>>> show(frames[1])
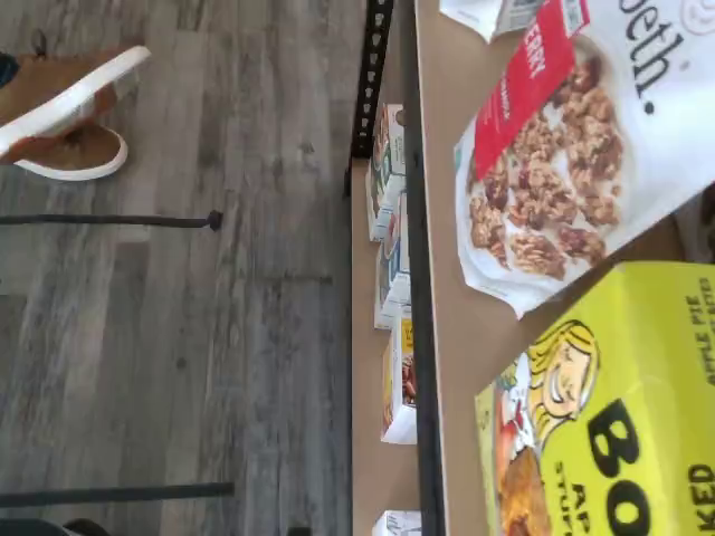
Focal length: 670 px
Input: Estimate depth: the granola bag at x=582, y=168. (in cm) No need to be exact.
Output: about 28 centimetres
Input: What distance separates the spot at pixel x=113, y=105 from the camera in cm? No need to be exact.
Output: about 119 centimetres
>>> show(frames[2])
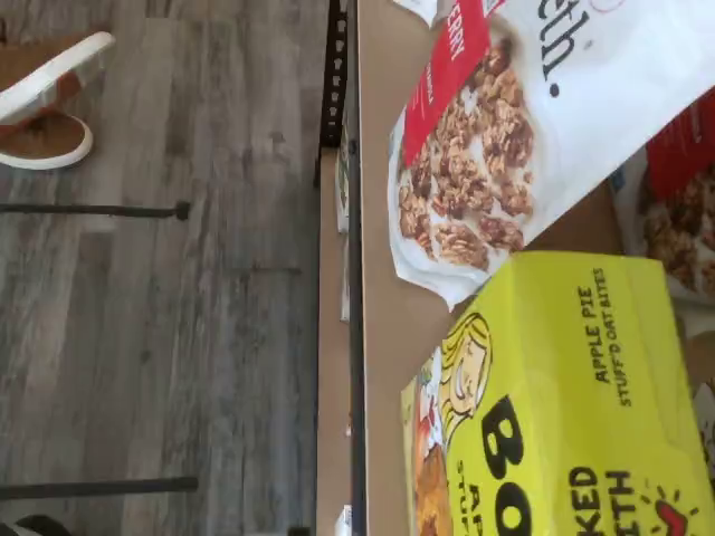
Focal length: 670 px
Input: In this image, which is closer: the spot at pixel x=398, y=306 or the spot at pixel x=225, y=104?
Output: the spot at pixel x=398, y=306
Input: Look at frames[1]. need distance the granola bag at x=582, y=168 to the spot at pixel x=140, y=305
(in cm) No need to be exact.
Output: about 98 centimetres
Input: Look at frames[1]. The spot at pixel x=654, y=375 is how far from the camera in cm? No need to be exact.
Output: about 19 centimetres
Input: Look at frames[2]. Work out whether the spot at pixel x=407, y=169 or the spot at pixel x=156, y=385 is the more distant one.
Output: the spot at pixel x=156, y=385
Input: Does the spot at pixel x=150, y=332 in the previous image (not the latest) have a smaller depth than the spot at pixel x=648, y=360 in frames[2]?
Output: nope
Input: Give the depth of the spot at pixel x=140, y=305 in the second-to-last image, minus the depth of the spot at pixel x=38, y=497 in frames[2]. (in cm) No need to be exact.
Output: 16 centimetres
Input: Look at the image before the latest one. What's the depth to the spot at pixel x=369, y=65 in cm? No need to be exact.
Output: about 100 centimetres
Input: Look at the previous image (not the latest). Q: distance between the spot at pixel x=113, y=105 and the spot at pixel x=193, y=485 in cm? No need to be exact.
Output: about 66 centimetres
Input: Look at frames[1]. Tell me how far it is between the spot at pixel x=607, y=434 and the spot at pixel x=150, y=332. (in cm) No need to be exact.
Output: about 100 centimetres
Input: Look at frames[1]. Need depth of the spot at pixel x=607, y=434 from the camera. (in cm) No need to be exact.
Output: about 21 centimetres
